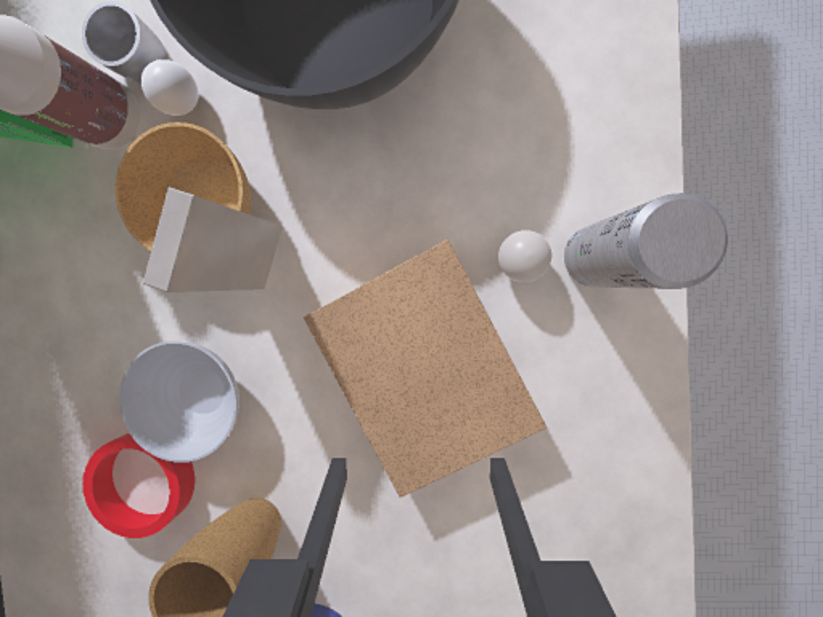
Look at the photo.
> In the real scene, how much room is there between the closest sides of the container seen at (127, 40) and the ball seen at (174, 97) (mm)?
About 10mm.
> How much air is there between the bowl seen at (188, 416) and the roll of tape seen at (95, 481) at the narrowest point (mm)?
About 9mm.
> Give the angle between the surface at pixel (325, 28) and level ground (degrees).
About 0°.
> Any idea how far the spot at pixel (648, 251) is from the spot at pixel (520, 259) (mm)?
About 107mm.
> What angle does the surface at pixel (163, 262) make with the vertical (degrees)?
About 90°.
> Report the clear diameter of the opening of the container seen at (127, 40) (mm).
About 45mm.
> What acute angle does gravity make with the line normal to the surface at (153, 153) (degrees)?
About 75°.
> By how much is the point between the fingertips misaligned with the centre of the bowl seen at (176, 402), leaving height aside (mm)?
About 222mm.
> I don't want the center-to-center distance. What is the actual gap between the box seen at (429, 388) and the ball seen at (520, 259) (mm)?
About 28mm.
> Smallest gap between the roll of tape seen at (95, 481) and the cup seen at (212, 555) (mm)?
About 41mm.
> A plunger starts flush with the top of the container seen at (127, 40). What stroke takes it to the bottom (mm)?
About 31mm.
